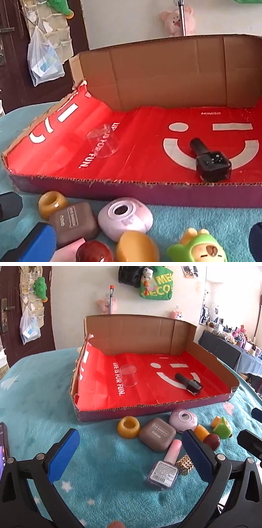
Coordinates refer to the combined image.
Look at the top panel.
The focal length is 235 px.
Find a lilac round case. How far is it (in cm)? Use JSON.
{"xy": [126, 215], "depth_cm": 20.5}
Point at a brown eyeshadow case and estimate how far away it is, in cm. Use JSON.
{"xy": [74, 223], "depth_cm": 21.3}
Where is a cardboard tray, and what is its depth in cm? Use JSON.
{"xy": [170, 194], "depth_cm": 21.8}
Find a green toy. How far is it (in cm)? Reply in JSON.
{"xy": [201, 261], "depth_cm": 14.8}
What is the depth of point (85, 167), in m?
0.317
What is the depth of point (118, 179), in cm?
28.2
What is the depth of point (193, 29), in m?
1.197
